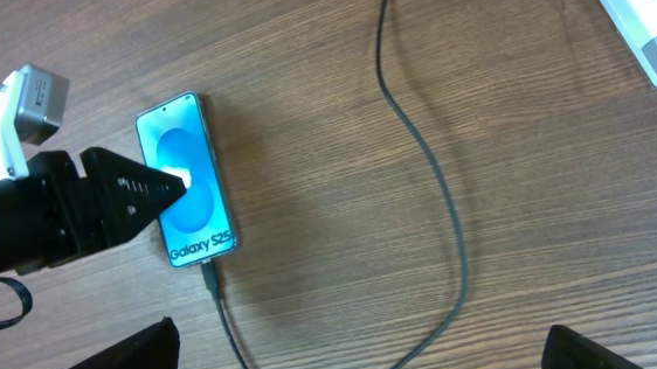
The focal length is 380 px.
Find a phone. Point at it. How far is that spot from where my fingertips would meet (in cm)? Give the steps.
Where the fingertips would meet: pixel (360, 342), depth: about 9.5 cm
Phone: pixel (199, 237), depth: about 32.5 cm
Forward = object depth - fingertip depth = 32.5 - 9.5 = 23.0 cm
Right of the fingertips: about -13.9 cm
Down from the fingertips: about -0.5 cm
Straight-line distance = sqrt(forward^2 + right^2 + down^2) = sqrt(23.0^2 + (-13.9)^2 + (-0.5)^2) = 26.9 cm
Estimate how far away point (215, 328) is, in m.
0.33
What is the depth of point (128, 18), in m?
0.37
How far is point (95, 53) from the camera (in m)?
0.37
